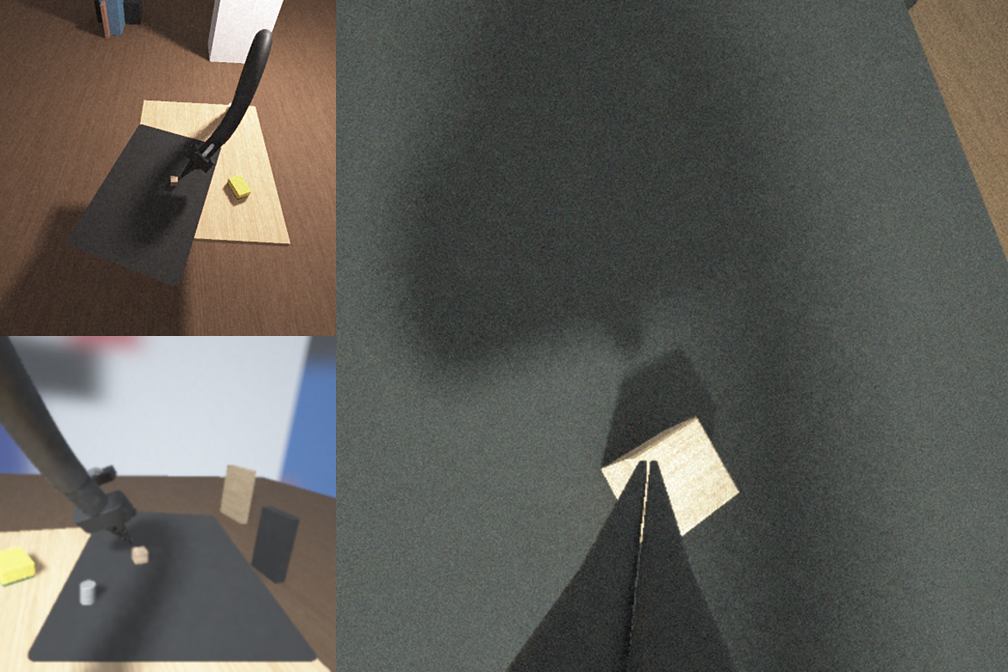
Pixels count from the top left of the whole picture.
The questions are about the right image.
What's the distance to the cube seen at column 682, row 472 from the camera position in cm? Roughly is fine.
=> about 18 centimetres
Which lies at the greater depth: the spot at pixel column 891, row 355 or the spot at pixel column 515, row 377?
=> the spot at pixel column 891, row 355
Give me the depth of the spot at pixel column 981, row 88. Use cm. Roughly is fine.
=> about 185 centimetres
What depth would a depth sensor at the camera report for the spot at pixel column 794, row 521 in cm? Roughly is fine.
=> about 22 centimetres
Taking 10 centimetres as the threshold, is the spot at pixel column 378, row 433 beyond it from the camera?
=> yes
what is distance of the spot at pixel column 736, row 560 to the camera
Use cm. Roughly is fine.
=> about 21 centimetres
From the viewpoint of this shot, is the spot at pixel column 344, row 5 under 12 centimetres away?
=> no
